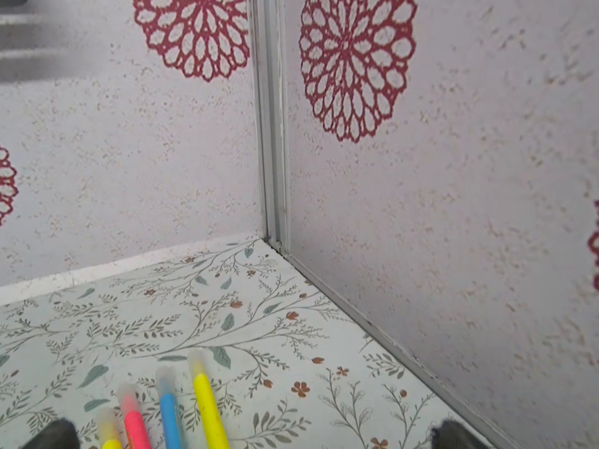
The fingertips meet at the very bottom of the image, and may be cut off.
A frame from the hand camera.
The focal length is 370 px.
The translucent cap seen at <126, 393> is located 28 cm from the end effector's fingertips.
